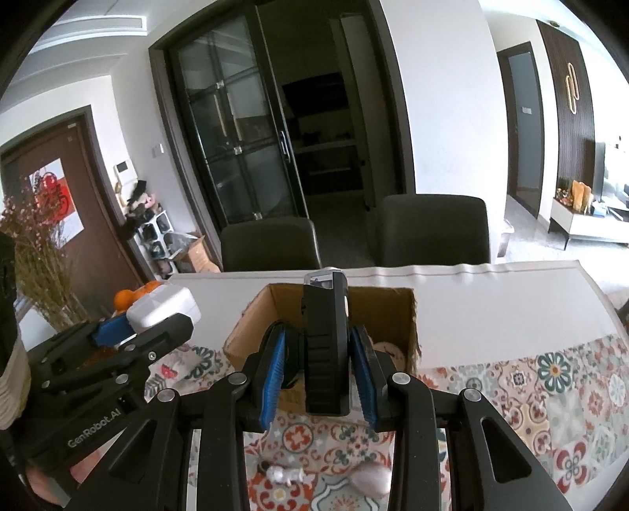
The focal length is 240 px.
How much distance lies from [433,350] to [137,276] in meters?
2.348

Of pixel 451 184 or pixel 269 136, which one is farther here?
pixel 269 136

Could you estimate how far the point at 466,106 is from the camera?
0.876 m

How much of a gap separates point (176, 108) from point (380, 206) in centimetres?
164.7

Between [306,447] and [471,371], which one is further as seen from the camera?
[471,371]

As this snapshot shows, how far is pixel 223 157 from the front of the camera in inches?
58.04

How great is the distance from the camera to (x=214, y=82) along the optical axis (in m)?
1.132

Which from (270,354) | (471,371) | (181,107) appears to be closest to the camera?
(270,354)

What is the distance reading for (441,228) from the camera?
681mm

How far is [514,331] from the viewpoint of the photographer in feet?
1.147

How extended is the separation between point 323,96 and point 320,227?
1753 millimetres

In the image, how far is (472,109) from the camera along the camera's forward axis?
0.871 metres

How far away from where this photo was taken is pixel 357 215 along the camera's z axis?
2.604m

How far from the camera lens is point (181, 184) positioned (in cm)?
153.6

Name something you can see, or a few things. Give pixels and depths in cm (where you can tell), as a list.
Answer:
- adapter (161, 310): 12.5 cm
- box (387, 348)

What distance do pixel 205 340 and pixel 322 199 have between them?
3.015 meters

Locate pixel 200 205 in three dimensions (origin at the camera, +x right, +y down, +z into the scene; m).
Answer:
(-0.901, -0.498, 1.657)

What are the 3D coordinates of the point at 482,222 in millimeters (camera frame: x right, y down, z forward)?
(513, -150, 621)
